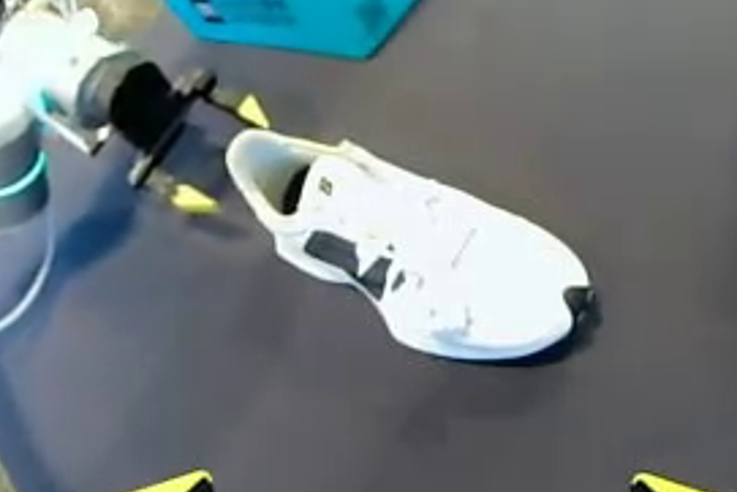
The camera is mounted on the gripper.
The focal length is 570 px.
1. Measured side to side, is the shoe located at (409, 240) larger than 4.3 cm?
a. Yes
b. No
a. Yes
